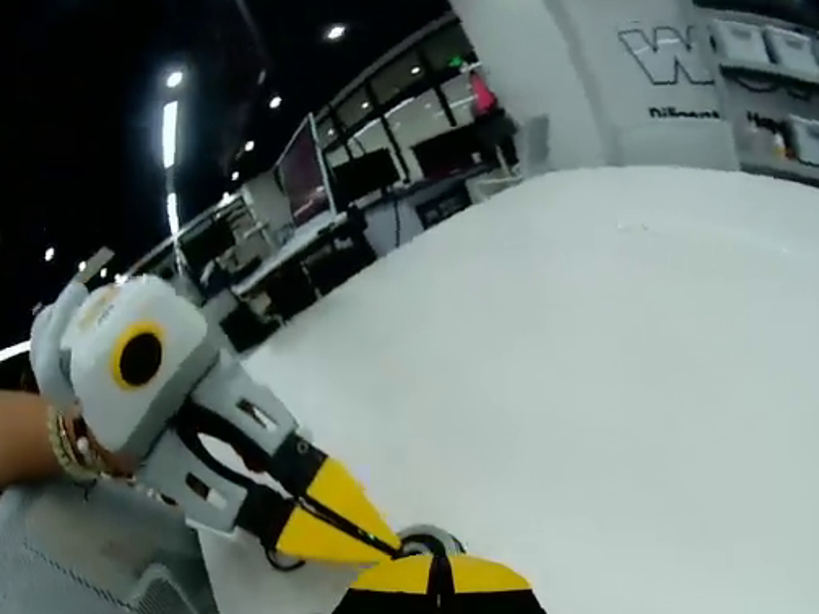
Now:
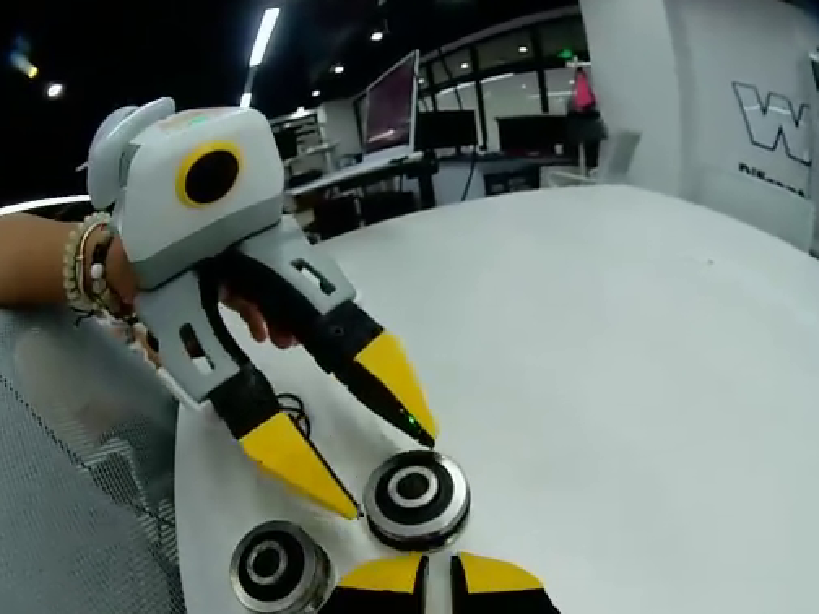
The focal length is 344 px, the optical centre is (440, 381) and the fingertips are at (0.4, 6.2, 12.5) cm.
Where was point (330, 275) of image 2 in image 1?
[271, 409]
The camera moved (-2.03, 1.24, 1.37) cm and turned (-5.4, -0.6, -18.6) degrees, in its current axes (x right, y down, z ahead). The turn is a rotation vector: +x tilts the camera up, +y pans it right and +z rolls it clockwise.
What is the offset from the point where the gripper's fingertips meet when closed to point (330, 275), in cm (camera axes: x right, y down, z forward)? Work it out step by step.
Match in image 1: (271, 409)
Lens distortion: too large to triangulate
Depth by eye ≈ 13.6 cm
Right of the camera ≈ -4.7 cm
Down from the camera ≈ -4.5 cm
From the fingertips = (right, down, depth) − fingertips = (-4.7, -4.5, 13.6) − (0.4, 6.2, 12.5) = (-5.1, -10.7, 1.1) cm
Between the fingers? no
